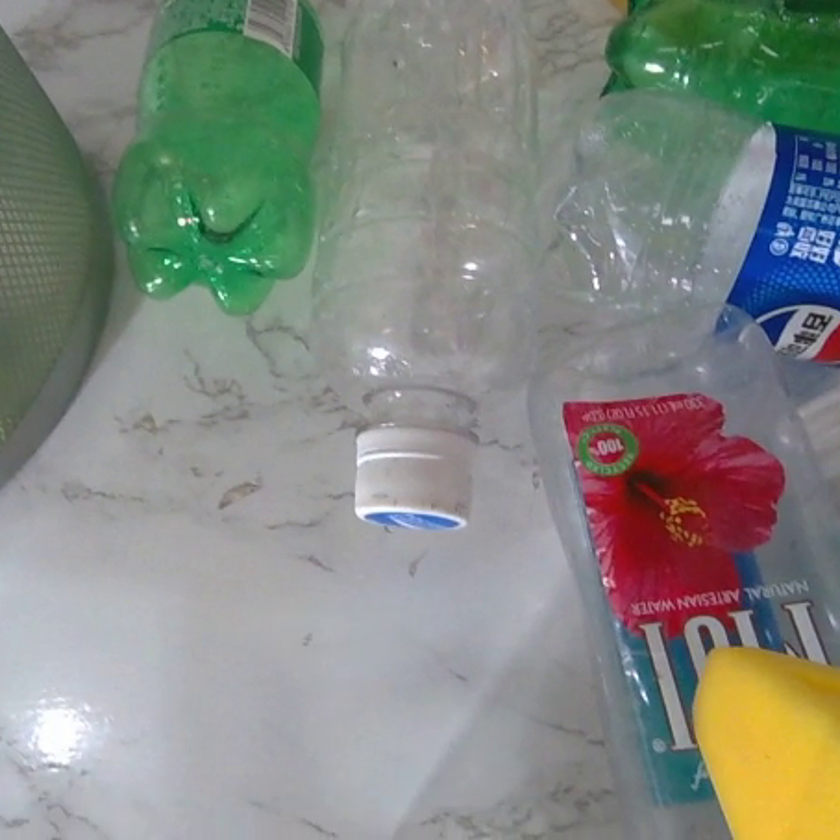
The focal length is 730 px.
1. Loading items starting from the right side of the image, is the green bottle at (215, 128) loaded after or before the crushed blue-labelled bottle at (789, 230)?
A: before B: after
B
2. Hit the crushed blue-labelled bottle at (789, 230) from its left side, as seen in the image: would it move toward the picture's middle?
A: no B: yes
A
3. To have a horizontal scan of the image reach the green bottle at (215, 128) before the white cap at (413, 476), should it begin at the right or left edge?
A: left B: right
A
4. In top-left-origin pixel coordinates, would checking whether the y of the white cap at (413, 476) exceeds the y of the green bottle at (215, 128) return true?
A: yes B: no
A
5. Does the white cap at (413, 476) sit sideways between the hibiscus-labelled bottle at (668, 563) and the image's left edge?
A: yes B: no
A
